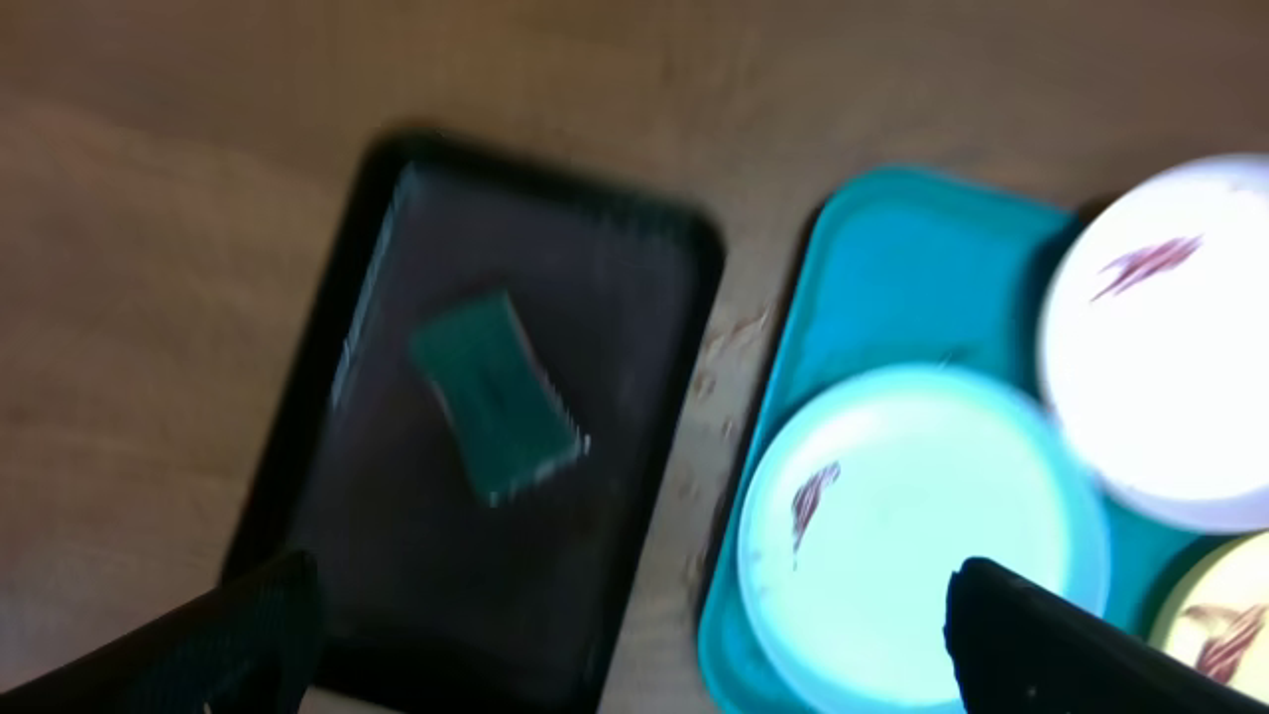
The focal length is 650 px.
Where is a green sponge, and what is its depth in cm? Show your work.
Location: (500, 393)
Edges: (445, 311), (541, 483)
Size in the image = √((541 - 445)² + (483 - 311)²) = 197 px
Real size ≈ 10.4 cm
Depth = focal length × real size / size in the image = 650 × 10.4 / 197 = 34.3 cm
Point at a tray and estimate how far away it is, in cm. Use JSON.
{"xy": [893, 260], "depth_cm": 34.9}
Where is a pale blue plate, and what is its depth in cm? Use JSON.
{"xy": [913, 524], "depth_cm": 33.8}
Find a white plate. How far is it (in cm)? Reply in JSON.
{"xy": [1170, 338], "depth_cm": 34.1}
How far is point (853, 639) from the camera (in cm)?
33.3
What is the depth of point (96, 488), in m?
0.336
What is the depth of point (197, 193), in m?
0.351
